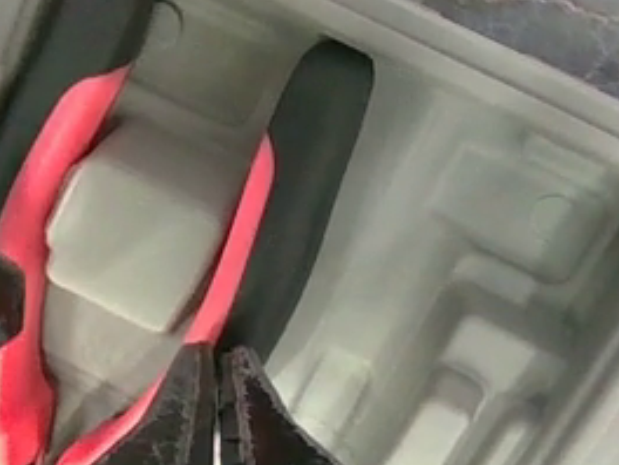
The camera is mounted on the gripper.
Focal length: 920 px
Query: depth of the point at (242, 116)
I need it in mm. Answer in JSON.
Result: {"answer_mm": 159}
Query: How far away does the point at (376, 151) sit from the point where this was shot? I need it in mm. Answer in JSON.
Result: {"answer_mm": 162}
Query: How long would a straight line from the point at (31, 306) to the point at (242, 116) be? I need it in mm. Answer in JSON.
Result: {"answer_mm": 51}
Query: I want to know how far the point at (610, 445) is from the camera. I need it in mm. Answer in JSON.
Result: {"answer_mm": 146}
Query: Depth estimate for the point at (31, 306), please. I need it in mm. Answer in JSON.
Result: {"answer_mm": 161}
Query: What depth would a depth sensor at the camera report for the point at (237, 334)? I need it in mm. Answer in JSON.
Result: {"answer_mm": 151}
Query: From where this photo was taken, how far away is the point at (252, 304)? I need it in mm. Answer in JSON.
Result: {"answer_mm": 149}
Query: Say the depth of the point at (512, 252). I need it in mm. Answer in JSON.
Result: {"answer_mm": 164}
